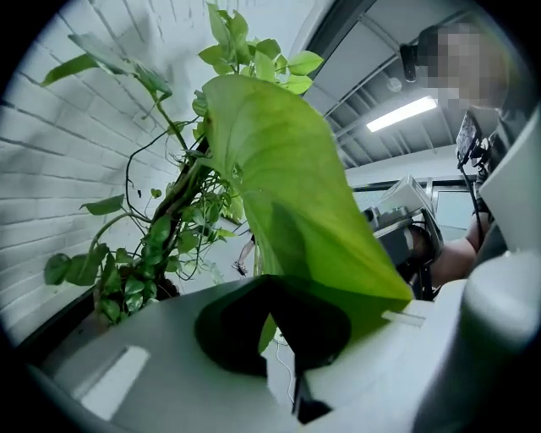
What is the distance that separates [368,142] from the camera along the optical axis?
224.5 cm

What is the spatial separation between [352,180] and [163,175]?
383.5cm

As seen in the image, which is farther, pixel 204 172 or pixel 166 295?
pixel 166 295

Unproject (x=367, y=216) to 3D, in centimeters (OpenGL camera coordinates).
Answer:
(13.3, -0.5, -15.2)

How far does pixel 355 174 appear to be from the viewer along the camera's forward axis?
3.08 meters

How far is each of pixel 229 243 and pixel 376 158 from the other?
3.94 metres

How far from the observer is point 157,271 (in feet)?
1.06

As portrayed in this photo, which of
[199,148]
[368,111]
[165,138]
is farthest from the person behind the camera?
[368,111]

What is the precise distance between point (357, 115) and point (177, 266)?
3.28 m

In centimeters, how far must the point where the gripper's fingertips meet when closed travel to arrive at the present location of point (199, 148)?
43.5

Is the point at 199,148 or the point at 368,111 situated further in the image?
the point at 368,111

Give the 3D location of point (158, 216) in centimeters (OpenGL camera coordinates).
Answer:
(-35.0, -1.1, -32.3)

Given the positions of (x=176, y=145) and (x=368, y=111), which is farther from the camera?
(x=368, y=111)

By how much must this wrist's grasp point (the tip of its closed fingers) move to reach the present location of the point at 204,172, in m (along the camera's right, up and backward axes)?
(-0.222, 0.181, -0.264)

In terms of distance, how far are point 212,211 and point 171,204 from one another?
0.13 m

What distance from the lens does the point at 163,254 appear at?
13.08 inches

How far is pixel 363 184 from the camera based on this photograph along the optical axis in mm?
2633

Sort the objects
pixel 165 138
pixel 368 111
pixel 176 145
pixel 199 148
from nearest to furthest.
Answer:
pixel 199 148 < pixel 165 138 < pixel 176 145 < pixel 368 111

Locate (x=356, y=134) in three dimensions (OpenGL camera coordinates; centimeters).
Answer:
(186.9, 172.1, -222.2)

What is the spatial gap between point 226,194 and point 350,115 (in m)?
3.00

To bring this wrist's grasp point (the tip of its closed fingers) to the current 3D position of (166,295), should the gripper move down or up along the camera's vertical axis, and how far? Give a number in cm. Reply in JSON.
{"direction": "down", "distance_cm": 35.3}

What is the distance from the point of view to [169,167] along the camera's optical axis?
2.092 ft

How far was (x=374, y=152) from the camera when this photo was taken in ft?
7.74

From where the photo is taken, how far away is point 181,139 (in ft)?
0.81

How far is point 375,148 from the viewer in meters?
2.25

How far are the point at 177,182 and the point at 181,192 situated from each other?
0.04m

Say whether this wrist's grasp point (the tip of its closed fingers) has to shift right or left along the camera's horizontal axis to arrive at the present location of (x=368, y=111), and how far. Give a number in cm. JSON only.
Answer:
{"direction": "right", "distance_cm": 180.0}
